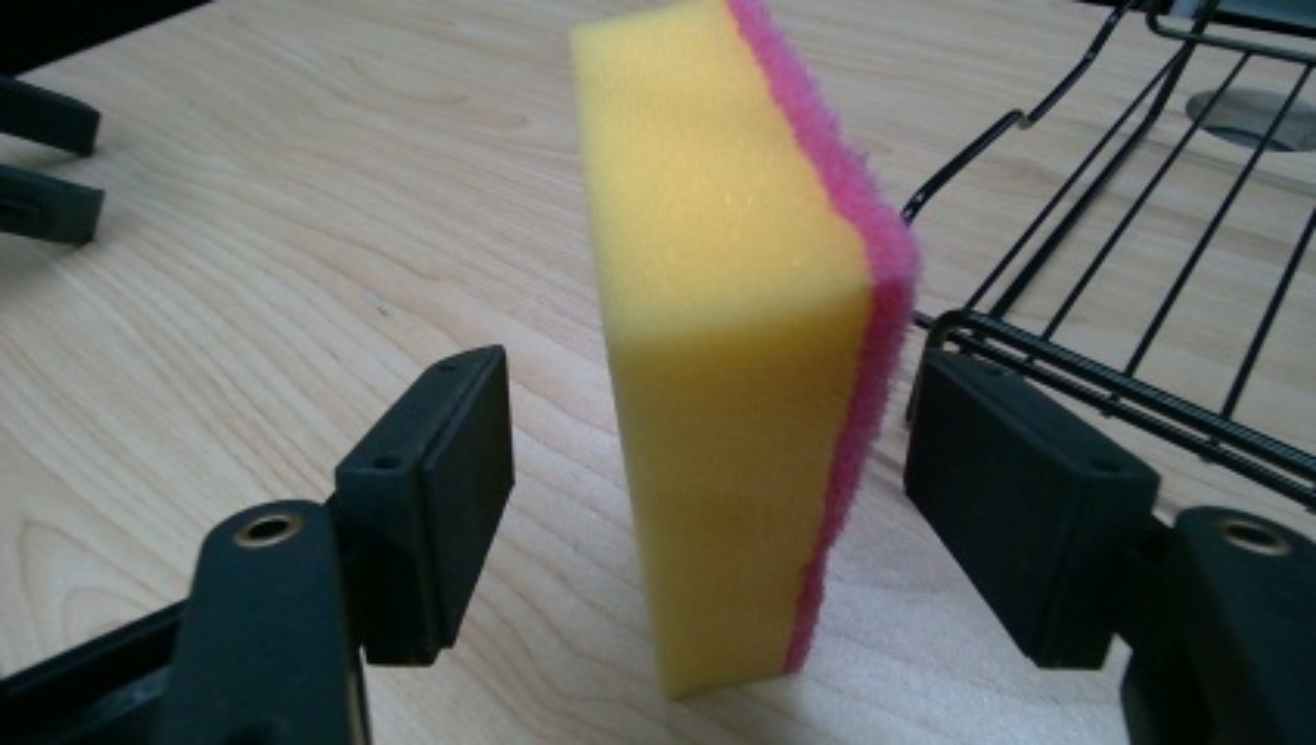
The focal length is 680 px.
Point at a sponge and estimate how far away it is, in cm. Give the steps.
Pixel: (755, 262)
Edge pixels: (608, 358), (906, 316)
Apparent size = √((906 - 608)² + (358 - 316)²) = 301 px
Physical size ≈ 2.8 cm
Depth = focal length × physical size / apparent size = 680 × 2.8 / 301 = 6.3 cm
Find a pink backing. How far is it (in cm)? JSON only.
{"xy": [842, 169], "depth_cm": 7.1}
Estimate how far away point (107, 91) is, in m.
0.358
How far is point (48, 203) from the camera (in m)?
0.245
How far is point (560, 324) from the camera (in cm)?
21.5
